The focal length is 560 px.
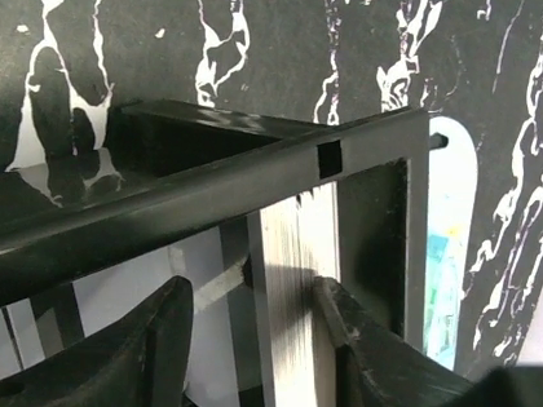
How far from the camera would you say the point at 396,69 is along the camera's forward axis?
0.794 feet

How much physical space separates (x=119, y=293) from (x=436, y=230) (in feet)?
0.59

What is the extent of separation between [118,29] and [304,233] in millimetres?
81

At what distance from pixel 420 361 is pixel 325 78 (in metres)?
0.15

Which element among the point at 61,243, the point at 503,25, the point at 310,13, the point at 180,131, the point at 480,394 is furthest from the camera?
the point at 503,25

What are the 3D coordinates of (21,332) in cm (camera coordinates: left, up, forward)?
(6.6, -3.4, 14.7)

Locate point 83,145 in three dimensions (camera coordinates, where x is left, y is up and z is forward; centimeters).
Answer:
(5.3, 1.6, 15.9)

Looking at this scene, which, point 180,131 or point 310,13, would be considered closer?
point 180,131

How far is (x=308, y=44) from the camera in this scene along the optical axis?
20.6cm

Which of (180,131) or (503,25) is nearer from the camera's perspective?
(180,131)

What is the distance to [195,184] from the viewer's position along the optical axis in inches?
3.63

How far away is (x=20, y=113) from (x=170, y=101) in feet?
0.14

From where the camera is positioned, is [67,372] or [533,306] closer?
[67,372]

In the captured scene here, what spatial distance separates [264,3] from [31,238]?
13.6 cm

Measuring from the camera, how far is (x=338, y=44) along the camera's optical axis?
216mm

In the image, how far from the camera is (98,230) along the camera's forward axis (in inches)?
3.29

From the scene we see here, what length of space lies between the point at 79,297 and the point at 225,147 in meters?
0.07

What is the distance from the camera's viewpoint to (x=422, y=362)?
8.5 centimetres

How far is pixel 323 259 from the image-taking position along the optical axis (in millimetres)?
136

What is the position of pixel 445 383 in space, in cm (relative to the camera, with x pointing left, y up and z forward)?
(-2.5, -2.6, 7.9)

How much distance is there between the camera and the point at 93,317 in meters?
0.16

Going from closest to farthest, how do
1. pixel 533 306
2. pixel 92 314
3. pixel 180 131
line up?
pixel 180 131 → pixel 92 314 → pixel 533 306

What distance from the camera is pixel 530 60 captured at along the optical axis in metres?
0.32
